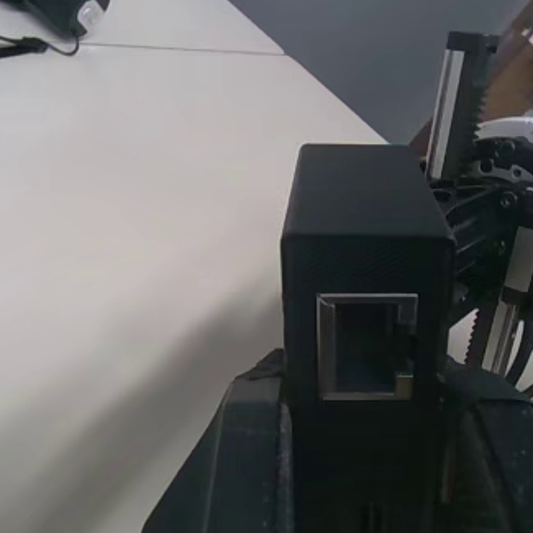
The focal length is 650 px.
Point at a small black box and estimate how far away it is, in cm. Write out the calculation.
Location: (364, 245)
Edges: (286, 372), (440, 372)
Span in pixels = 440 - 286 = 154 px
Real span ≈ 1.9 cm
Distance from the camera = focal length · real span / span in pixels = 650 · 1.9 / 154 = 8.0 cm
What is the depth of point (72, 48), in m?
0.37
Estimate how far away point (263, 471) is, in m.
0.07
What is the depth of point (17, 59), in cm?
33.2
